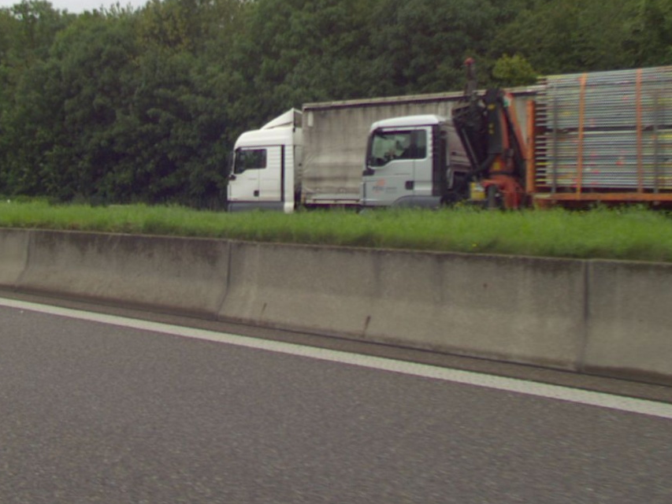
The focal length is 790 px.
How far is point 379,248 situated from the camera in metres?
7.60

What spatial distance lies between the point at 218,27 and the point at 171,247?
1676 inches

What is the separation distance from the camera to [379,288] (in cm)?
730

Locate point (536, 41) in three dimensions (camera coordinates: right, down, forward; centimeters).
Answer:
(924, -970, 3849)

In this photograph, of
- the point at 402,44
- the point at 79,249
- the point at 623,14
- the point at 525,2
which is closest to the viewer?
the point at 79,249

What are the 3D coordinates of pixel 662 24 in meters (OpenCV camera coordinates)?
(13.75, -9.59, 36.02)

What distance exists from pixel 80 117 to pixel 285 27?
53.6 ft

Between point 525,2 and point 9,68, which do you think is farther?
point 9,68

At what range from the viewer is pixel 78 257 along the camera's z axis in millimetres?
9444

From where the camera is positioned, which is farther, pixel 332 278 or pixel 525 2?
pixel 525 2

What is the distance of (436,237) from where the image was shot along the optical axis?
7371 mm

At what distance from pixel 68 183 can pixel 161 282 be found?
5066 centimetres

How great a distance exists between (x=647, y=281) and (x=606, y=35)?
30.6 metres

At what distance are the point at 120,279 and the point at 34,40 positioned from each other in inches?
2398

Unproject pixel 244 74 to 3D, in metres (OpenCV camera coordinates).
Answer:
(-5.43, -10.19, 45.78)

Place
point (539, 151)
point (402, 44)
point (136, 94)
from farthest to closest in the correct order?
1. point (136, 94)
2. point (402, 44)
3. point (539, 151)

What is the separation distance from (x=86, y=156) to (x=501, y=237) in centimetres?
4965

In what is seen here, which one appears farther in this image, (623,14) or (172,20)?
(172,20)

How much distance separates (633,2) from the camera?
38.8 m

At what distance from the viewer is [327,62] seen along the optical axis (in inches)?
1700

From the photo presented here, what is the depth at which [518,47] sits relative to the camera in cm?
3858

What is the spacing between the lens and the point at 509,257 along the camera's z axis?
266 inches

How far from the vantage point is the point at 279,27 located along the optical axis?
4387cm
